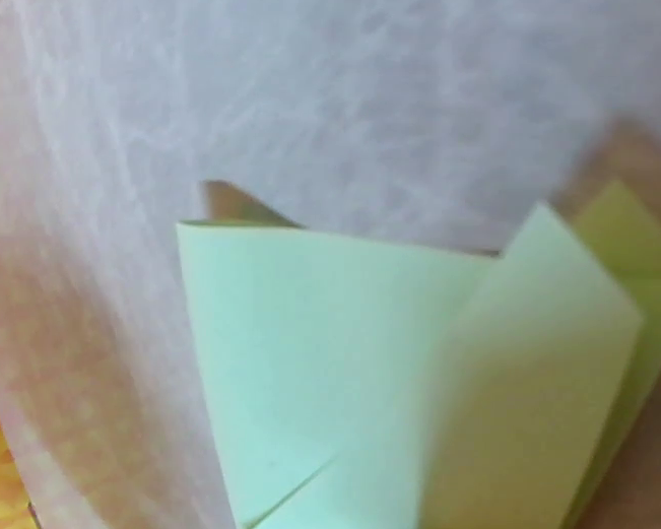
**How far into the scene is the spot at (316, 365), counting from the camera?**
I'd say 10.0 cm.

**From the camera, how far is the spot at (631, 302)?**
It's roughly 5.8 cm from the lens.

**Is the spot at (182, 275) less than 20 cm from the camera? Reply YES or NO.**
YES

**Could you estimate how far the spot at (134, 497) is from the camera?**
About 22.8 cm from the camera.

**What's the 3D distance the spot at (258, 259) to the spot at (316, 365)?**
1.8 cm

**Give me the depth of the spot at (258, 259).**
Close to 10.5 cm.

